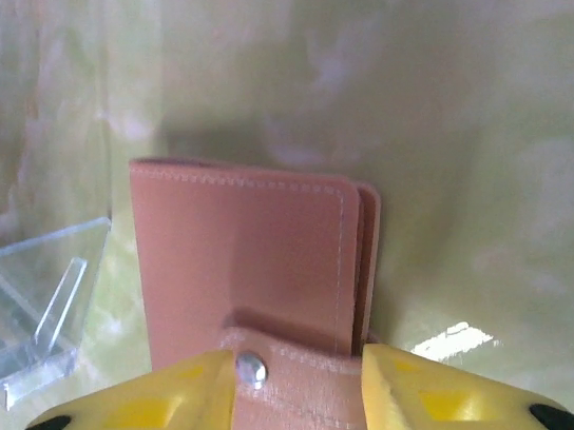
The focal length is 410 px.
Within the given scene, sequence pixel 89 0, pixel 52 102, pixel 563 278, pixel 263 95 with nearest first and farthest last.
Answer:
pixel 563 278 → pixel 263 95 → pixel 89 0 → pixel 52 102

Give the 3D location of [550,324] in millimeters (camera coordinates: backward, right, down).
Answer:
(-95, 61, 25)

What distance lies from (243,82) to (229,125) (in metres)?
0.01

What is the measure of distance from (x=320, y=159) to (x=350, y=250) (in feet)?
0.10

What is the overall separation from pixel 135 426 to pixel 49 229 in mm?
137

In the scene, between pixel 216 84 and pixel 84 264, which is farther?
pixel 84 264

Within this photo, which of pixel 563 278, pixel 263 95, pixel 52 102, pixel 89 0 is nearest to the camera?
pixel 563 278

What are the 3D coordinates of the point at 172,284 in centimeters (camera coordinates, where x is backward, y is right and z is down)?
(-12.7, -3.5, 2.1)

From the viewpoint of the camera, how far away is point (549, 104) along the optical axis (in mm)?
83

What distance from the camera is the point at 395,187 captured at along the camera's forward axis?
10.3 centimetres

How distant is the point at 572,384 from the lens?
0.10m

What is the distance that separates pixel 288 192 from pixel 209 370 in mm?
43

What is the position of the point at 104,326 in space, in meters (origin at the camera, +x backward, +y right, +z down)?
(-0.181, -0.080, 0.049)

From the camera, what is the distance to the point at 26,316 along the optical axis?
0.20 m

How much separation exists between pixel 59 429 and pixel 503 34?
0.11 m

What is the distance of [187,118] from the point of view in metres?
0.13

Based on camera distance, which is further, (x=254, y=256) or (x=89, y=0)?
(x=89, y=0)

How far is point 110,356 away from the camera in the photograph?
0.18m

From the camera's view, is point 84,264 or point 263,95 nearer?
point 263,95

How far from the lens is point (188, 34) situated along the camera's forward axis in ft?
0.40

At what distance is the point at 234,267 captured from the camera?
4.42 inches

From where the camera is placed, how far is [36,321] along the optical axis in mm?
193
